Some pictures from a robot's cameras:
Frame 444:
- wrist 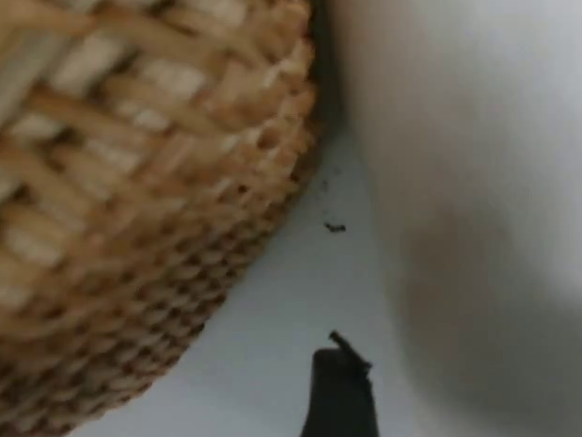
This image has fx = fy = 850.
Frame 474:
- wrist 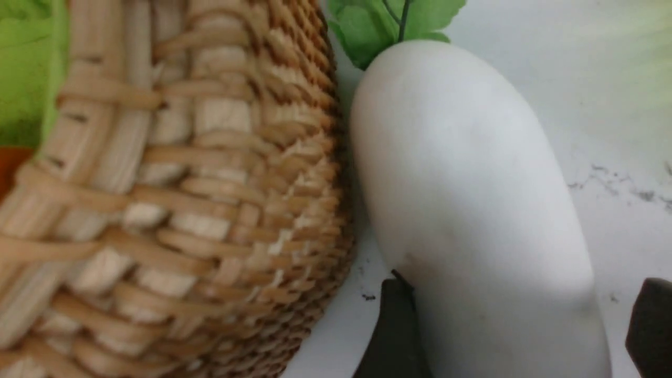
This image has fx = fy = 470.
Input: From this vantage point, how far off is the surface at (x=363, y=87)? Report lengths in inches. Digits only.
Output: 4.9
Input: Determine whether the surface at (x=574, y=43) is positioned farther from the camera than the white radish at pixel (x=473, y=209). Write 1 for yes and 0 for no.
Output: 1
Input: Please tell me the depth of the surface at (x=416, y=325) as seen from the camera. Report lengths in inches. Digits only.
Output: 3.5
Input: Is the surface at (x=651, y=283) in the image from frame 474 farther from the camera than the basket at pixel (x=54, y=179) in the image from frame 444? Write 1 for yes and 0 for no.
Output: 1
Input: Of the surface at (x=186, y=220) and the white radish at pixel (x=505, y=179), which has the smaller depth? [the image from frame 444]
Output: surface at (x=186, y=220)
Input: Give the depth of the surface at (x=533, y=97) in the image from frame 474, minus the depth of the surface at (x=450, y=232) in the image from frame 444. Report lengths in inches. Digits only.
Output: 1.4
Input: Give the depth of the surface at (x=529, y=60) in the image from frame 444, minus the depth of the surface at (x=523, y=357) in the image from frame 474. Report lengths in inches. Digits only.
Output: 0.9
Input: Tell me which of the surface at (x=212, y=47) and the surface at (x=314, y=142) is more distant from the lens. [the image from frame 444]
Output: surface at (x=314, y=142)
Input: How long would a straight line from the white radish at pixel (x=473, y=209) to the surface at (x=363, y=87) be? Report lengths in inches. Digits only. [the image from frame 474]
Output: 1.7
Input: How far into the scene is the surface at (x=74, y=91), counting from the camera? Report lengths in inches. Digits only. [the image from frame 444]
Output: 2.7
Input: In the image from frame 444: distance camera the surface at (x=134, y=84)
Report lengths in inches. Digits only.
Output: 2.8
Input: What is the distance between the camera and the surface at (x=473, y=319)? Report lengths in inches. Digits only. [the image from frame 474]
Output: 4.1
